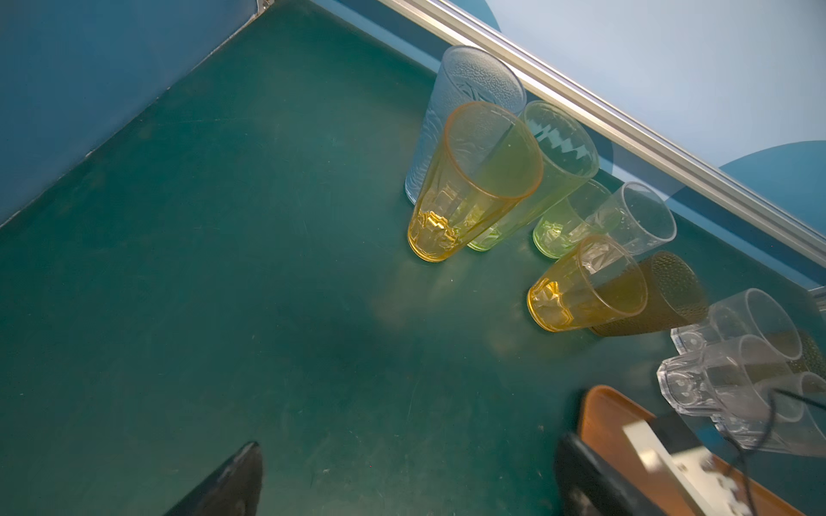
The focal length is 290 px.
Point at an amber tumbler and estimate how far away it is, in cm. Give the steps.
Pixel: (592, 291)
Opposite edges: (574, 247), (594, 325)
Apparent size = √((594 - 574)² + (325 - 247)²) = 81 px
Actual size ≈ 7.5 cm
Distance from the camera = focal length × actual size / apparent size = 290 × 7.5 / 81 = 26.9 cm
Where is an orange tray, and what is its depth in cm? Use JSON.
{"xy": [609, 411], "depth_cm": 32.4}
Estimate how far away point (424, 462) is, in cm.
24.7
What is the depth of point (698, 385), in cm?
33.1
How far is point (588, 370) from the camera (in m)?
0.342
